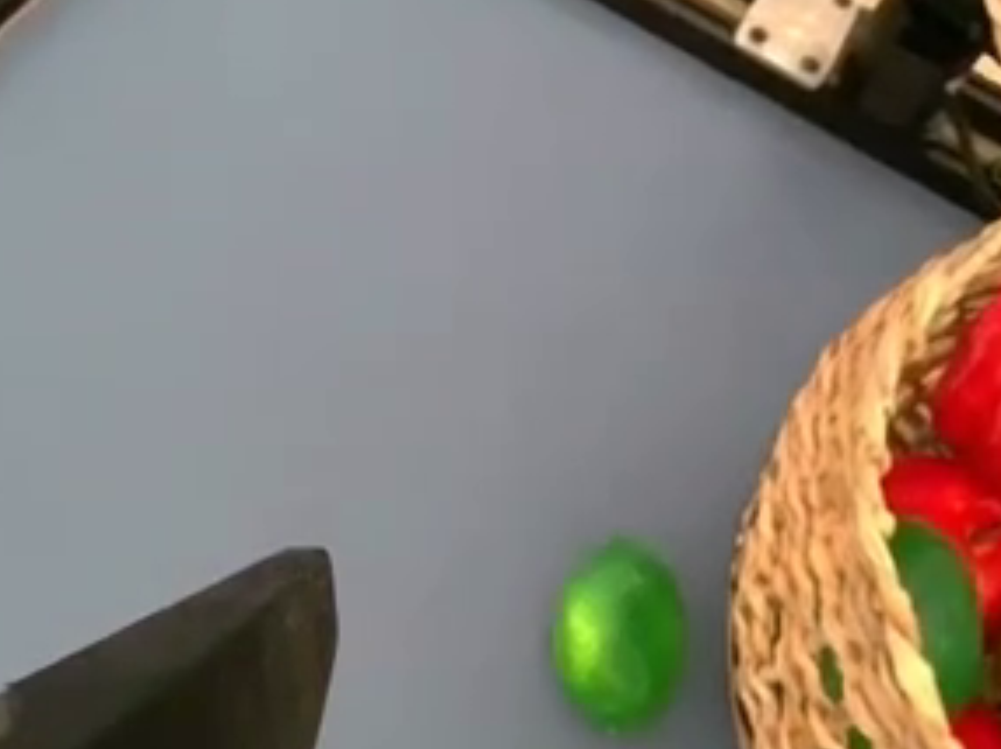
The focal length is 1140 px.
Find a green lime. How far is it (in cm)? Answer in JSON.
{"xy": [624, 628], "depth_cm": 40.8}
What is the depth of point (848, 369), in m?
0.334
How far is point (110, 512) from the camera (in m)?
0.420
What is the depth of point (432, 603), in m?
0.437
